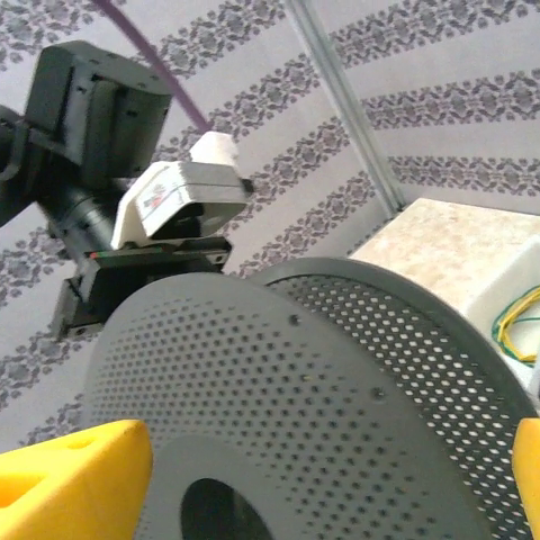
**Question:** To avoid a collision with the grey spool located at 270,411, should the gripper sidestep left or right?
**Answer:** right

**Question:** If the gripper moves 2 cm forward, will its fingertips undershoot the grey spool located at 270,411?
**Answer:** yes

